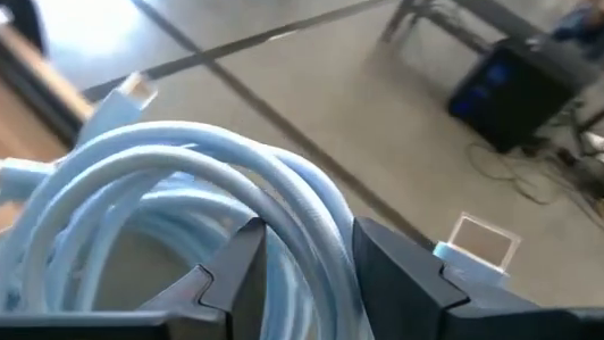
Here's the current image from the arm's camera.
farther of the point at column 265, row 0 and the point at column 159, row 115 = the point at column 265, row 0
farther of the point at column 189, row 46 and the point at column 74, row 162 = the point at column 189, row 46
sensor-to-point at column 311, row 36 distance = 2.32m
